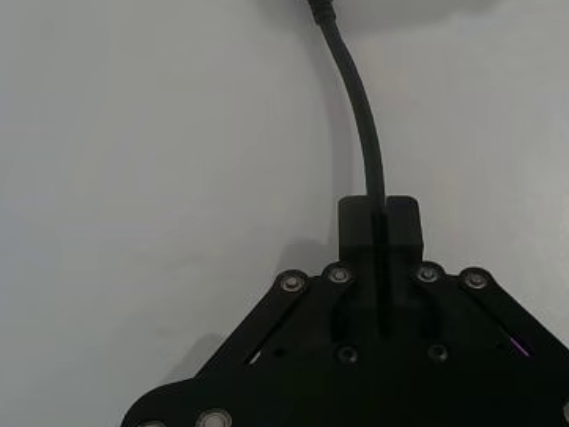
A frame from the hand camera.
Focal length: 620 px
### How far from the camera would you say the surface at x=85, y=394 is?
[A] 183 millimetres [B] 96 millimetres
[A] 183 millimetres

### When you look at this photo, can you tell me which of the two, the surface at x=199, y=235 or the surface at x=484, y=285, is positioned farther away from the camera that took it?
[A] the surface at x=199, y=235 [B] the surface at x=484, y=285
[A] the surface at x=199, y=235

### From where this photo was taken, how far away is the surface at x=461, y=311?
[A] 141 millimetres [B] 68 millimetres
[A] 141 millimetres

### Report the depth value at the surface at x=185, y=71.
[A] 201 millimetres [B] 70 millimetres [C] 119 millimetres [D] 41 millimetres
[A] 201 millimetres

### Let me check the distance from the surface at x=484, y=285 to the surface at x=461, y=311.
10 millimetres

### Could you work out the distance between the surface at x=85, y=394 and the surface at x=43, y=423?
13 millimetres

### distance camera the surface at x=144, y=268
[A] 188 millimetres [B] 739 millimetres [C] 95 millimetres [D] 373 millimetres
[A] 188 millimetres

